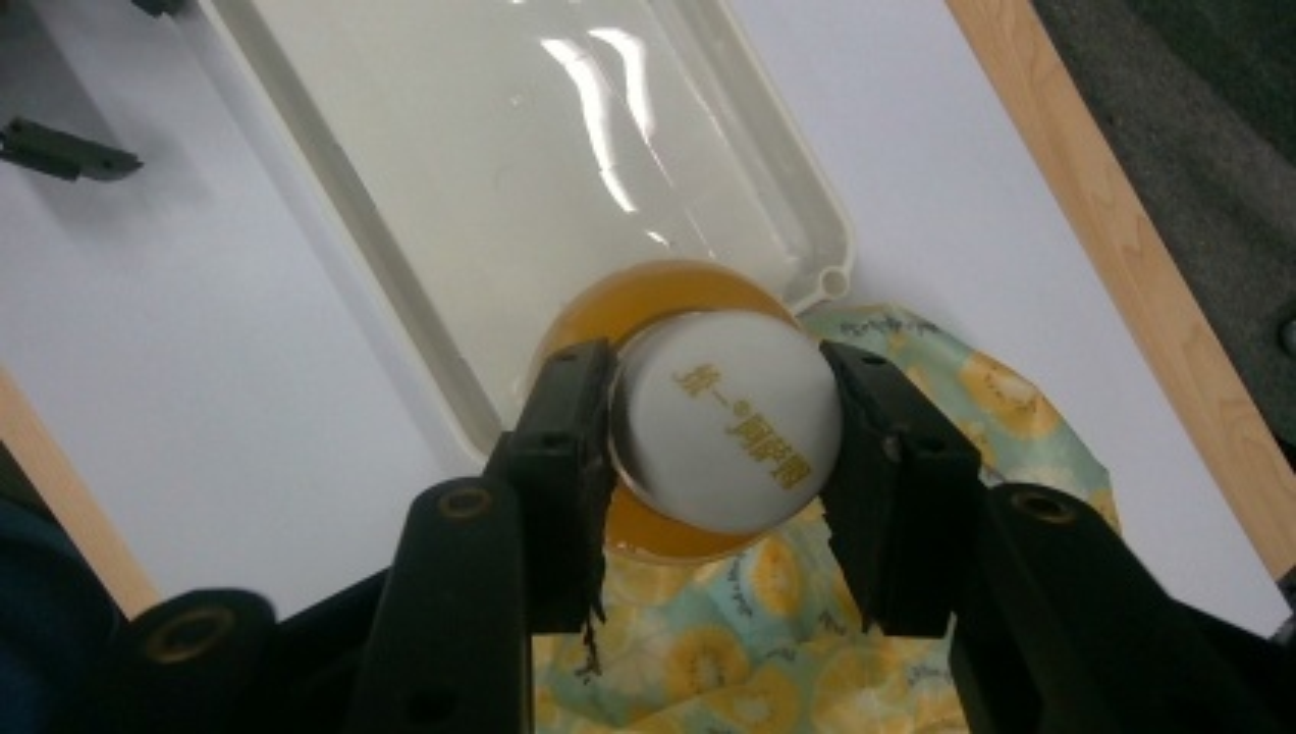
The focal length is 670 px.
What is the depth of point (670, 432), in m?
0.092
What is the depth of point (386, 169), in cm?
31.2
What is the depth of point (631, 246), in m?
0.332
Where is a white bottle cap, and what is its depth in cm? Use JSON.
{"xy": [725, 408], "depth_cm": 9.2}
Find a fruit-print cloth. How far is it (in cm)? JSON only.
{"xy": [735, 649], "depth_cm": 33.0}
